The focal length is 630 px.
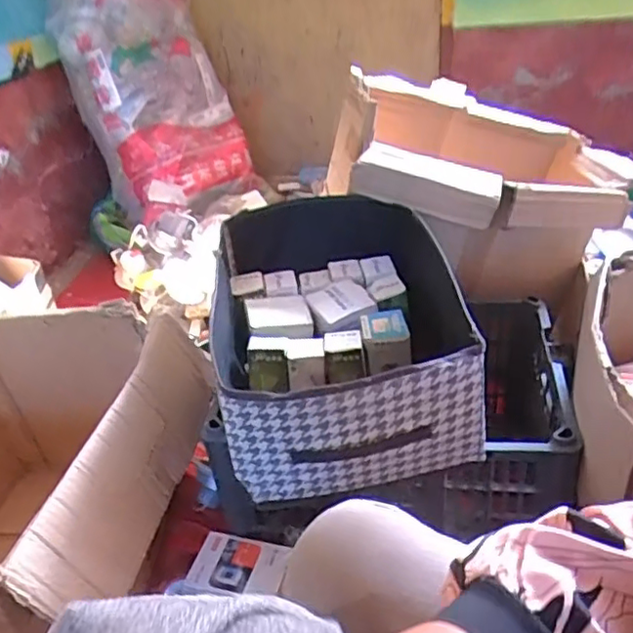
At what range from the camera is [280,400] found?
2.103ft

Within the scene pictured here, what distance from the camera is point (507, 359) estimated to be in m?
1.143

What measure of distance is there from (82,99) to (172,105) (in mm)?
295

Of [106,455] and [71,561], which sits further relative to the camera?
[106,455]

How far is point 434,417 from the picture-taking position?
694 mm

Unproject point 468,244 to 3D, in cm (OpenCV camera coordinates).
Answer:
(24.8, -11.7, 103.3)

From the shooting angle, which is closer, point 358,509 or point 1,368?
point 358,509

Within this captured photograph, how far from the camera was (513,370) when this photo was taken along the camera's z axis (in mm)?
1156

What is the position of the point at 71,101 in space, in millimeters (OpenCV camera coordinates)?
(-847, -746, 2189)

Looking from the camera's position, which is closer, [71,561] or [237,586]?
[71,561]

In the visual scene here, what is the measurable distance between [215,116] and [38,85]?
0.575m

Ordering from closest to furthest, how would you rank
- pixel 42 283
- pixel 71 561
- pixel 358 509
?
pixel 358 509 → pixel 71 561 → pixel 42 283

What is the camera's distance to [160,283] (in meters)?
1.539

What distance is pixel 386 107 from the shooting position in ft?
4.426

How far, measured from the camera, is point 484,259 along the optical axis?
105.5 cm

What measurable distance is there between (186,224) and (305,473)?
105.9cm

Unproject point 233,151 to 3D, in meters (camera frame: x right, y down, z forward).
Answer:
(-0.281, -0.559, 2.149)

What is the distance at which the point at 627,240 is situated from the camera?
46.77 inches

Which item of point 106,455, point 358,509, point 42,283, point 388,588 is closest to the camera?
point 388,588

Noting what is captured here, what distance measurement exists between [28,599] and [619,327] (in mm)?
850

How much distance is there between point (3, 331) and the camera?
104.7cm

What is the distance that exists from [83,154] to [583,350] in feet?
6.228

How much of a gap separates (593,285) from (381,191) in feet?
1.145
